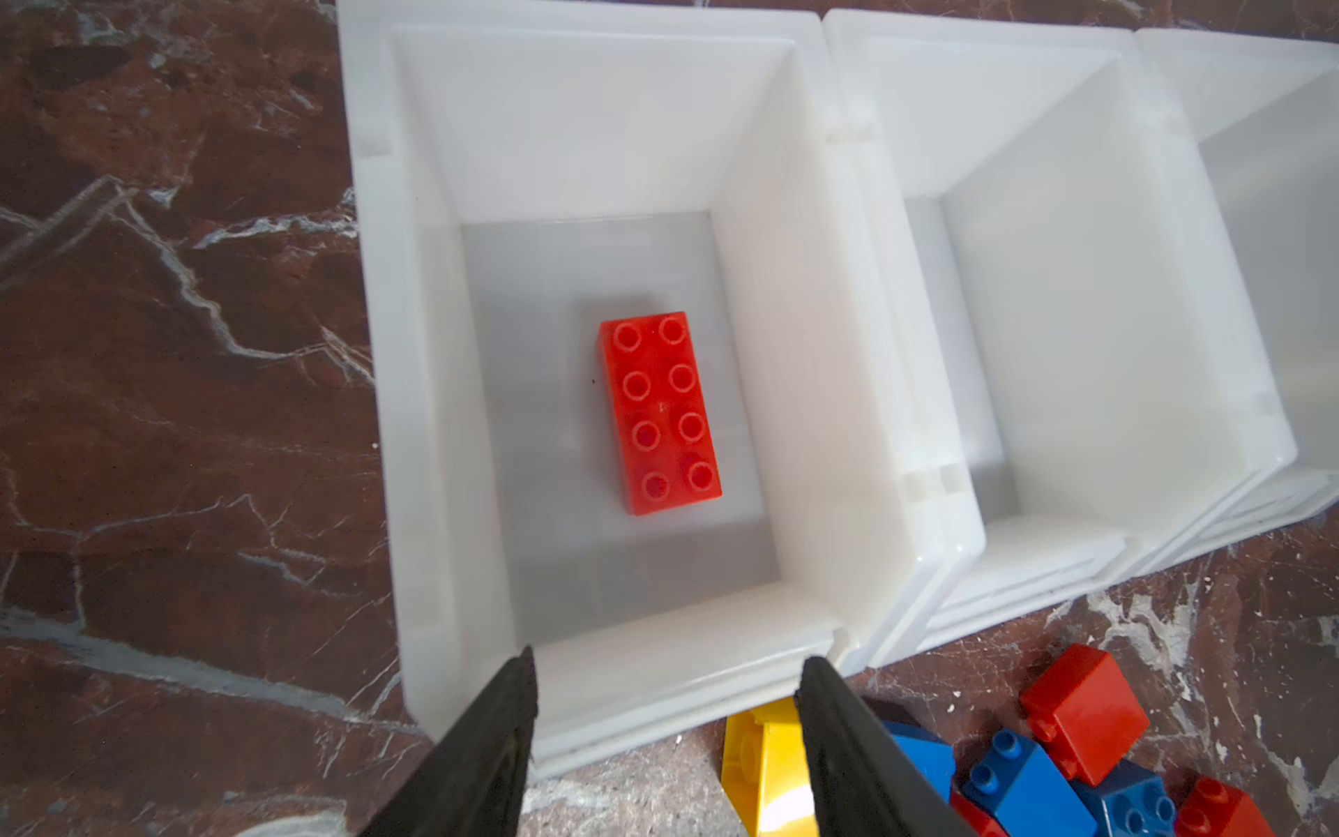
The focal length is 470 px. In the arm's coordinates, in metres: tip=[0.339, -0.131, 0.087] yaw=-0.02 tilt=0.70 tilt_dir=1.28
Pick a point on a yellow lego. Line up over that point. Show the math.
Yellow lego: at (764, 768)
Where the gripper would land: (615, 613)
Gap right in the image: about 0.043 m
Gap up in the image: about -0.039 m
Image right, in the arm's axes = (cos(yaw), sin(yaw)) = (cos(-0.02), sin(-0.02)) = (1.000, -0.020)
Image up, in the arm's axes = (-sin(yaw), cos(yaw)) = (0.020, 1.000)
Move = gap right * image right + gap up * image up = 0.043 * (1.000, -0.020) + (-0.039) * (0.020, 1.000) = (0.042, -0.040) m
Target = tip + move = (0.339, -0.131) + (0.042, -0.040) = (0.381, -0.171) m
Distance to move = sqrt(0.042^2 + (-0.040)^2) = 0.058 m
Lined up to begin with (within 0.02 m)? 0.058 >= 0.02, so no
